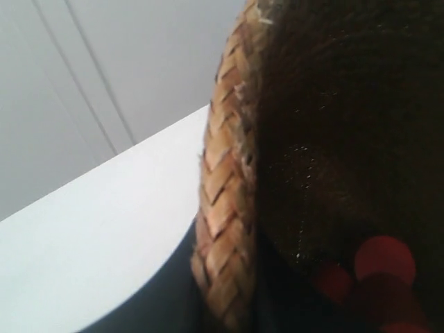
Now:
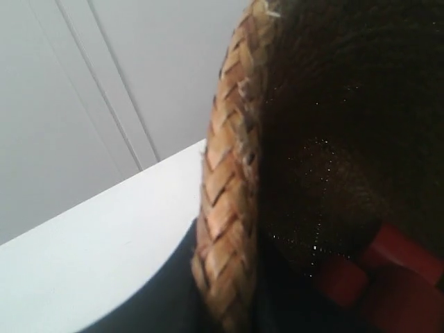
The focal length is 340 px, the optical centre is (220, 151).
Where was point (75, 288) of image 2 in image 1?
[56, 263]
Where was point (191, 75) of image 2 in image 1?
[161, 59]
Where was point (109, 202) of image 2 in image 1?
[87, 184]
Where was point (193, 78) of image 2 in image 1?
[164, 61]
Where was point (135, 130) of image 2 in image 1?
[109, 114]
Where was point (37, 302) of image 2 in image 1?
[19, 277]
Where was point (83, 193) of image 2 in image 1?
[61, 176]
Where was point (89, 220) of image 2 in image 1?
[67, 202]
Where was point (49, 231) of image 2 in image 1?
[29, 213]
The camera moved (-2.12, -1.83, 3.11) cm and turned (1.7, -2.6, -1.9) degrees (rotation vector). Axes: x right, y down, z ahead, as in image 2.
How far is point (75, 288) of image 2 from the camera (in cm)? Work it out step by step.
In image 1: (56, 263)
Lens distortion: small
With the camera's turn undone = (56, 263) rotated by (-1.7, 2.6, 1.9) degrees = (69, 267)
Shift in y = 267 - 288 = -21 px
Pixels from centre = 267 - 151 = 116 px
Depth = (focal length * move down - pixels from centre * move ahead) / shift = (340 * (-1.83) - 116 * 3.11) / (-21) = (-622.2 - 360.76) / (-21) = -982.96 / (-21) = 46.8 cm
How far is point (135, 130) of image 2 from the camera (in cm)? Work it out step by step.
In image 1: (109, 114)
Lens distortion: small
With the camera's turn undone = (109, 114) rotated by (-1.7, 2.6, 1.9) degrees = (127, 121)
Shift in y = 121 - 130 = -9 px, too small to triangulate
Depth by eye ≈ 60.2 cm
